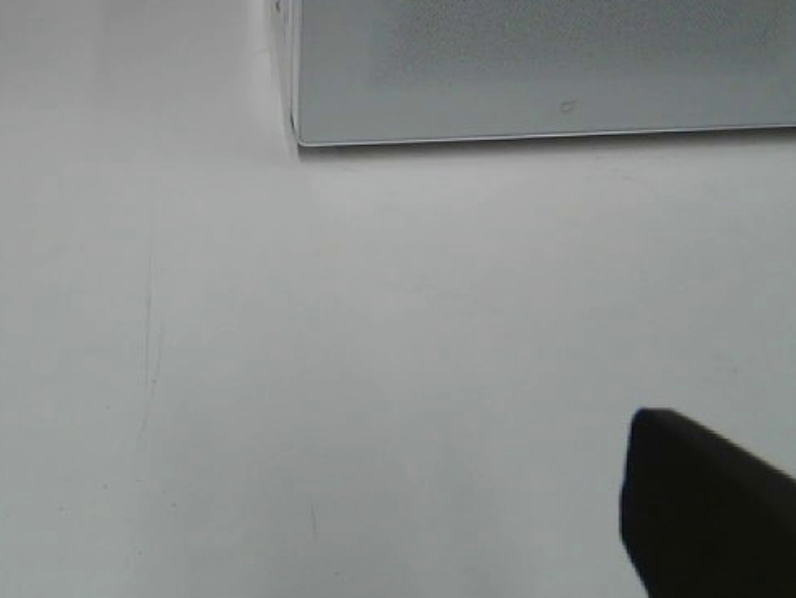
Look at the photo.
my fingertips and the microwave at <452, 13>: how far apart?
Close to 15.3 inches.
